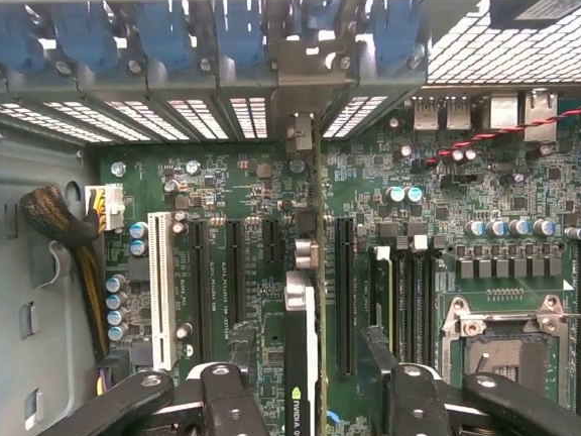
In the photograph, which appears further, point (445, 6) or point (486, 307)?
point (486, 307)

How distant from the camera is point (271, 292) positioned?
8.94 inches

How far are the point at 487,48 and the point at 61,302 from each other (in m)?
0.217

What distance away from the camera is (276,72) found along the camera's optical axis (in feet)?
0.380

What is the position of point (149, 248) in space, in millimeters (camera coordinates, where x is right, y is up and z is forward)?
(-75, -17, 212)

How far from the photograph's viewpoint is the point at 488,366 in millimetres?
232

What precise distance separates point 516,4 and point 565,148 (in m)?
0.178

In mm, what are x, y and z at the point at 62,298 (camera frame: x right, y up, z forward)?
(-112, -39, 192)

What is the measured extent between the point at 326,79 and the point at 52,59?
0.256 feet

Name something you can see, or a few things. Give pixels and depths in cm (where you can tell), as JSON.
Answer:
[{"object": "gpu", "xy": [301, 355], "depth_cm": 15.0}, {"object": "CPU socket", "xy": [496, 325], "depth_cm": 23.2}, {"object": "motherboard", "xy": [236, 188], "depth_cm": 22.4}, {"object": "sleeved cable", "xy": [59, 225]}]

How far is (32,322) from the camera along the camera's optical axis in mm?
167

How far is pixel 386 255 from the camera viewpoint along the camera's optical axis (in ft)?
0.685

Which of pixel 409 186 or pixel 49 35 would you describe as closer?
pixel 49 35

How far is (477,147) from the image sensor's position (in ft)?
0.747

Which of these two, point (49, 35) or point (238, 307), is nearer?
point (49, 35)

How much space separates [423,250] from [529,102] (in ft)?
0.300

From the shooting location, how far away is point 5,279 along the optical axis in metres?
0.151

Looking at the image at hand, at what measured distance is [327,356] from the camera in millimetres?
228
